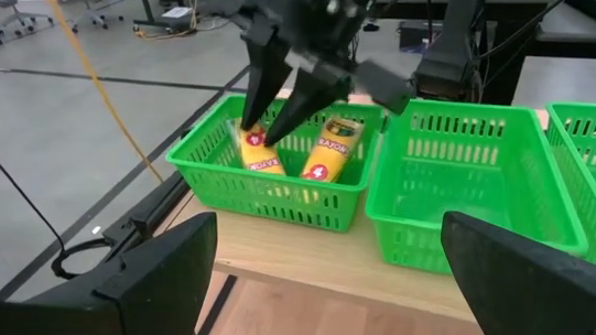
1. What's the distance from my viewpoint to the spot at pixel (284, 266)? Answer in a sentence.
The distance from the camera to the spot at pixel (284, 266) is 252 mm.
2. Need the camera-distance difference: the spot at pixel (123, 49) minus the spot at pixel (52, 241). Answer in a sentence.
The front-to-back separation from the spot at pixel (52, 241) back to the spot at pixel (123, 49) is 2116 mm.
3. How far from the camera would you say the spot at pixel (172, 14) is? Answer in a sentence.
The camera is separated from the spot at pixel (172, 14) by 3987 mm.
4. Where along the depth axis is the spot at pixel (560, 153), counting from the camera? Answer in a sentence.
Looking through the camera, the spot at pixel (560, 153) is about 260 mm away.
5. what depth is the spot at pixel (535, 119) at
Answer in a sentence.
As far as I can tell, the spot at pixel (535, 119) is 264 mm from the camera.
